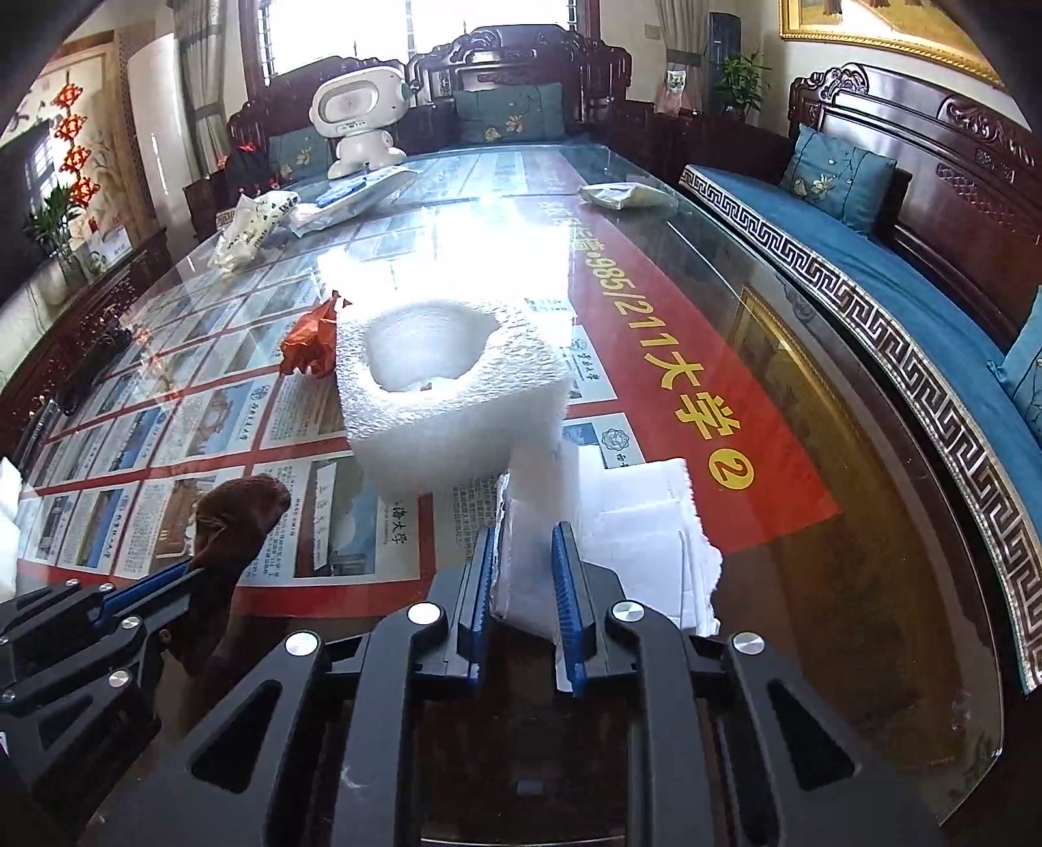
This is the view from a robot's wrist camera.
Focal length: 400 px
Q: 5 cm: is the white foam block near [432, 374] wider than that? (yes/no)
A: yes
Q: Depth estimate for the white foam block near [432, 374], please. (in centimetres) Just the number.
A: 16.8
